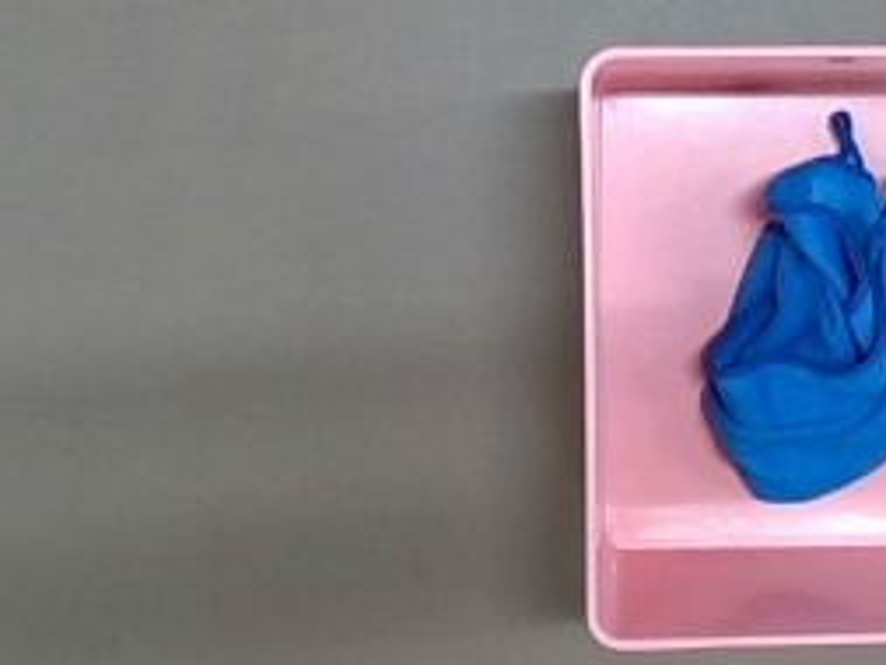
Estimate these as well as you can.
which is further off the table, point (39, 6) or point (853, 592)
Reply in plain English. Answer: It's point (853, 592).
